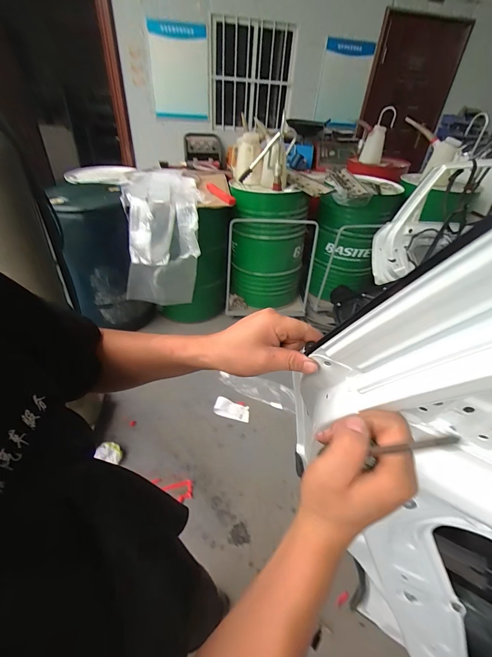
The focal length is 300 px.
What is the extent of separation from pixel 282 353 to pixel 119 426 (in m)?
1.523

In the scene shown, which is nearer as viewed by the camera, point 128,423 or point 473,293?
point 473,293

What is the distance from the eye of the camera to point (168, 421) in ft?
5.323

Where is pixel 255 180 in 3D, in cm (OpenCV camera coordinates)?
(6.6, -97.7, 199.1)

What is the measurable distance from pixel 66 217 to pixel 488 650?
6.949ft

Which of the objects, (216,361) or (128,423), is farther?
(128,423)

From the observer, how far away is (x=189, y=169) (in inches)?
96.79

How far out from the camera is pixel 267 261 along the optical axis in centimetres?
224.6

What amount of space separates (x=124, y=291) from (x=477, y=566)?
201.6 centimetres

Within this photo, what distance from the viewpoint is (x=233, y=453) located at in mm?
1505

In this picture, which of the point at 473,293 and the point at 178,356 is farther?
the point at 178,356

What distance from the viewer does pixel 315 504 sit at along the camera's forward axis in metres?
0.226

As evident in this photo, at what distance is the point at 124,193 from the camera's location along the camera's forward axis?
1.764 metres

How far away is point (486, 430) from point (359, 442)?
10.5 centimetres

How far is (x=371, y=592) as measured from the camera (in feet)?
2.484

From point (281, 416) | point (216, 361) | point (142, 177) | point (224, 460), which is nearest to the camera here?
point (216, 361)

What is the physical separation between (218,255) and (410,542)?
2087 millimetres

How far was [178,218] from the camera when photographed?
1.754 metres

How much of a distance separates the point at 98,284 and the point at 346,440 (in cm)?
202.0

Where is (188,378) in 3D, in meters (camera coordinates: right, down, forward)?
(-0.343, 0.301, 1.794)

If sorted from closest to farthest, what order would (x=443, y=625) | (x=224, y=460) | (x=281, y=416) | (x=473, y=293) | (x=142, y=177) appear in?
(x=473, y=293), (x=443, y=625), (x=224, y=460), (x=281, y=416), (x=142, y=177)

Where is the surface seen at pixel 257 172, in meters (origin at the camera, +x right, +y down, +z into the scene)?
(0.073, -1.011, 1.949)

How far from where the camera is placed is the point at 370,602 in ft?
2.493
